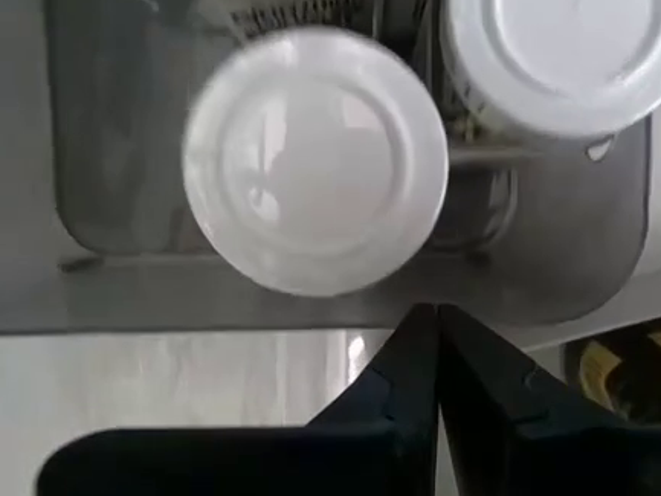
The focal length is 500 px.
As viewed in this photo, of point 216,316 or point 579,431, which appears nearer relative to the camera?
point 579,431

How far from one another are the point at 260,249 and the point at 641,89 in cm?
7.0

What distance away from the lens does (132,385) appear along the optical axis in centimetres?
20.7

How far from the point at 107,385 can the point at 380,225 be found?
16.6 centimetres

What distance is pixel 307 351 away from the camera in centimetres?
20.0

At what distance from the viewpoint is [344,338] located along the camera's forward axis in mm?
198

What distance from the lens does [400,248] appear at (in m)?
0.084

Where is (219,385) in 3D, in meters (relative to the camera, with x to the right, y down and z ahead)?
(-0.043, 0.054, 0.204)

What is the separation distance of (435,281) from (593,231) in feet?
0.212

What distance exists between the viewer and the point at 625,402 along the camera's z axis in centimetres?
14.3

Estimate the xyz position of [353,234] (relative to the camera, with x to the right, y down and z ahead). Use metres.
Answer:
(0.004, -0.002, 0.084)

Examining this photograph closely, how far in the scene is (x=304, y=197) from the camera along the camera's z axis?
0.277ft

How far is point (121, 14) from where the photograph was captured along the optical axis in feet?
0.633

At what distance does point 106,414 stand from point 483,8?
7.96 inches

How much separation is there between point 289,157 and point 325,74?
0.015m

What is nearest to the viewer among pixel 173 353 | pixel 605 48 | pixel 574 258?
pixel 605 48

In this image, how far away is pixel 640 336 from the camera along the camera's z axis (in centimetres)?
15.6

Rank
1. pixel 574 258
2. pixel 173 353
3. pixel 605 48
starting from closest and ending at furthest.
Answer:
pixel 605 48 → pixel 574 258 → pixel 173 353

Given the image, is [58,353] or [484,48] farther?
[58,353]

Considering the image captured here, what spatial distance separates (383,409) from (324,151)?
43 mm

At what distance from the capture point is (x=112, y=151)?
0.198 m

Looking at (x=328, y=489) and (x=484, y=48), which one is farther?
(x=484, y=48)

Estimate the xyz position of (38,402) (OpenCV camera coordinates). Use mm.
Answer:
(-113, 60, 210)
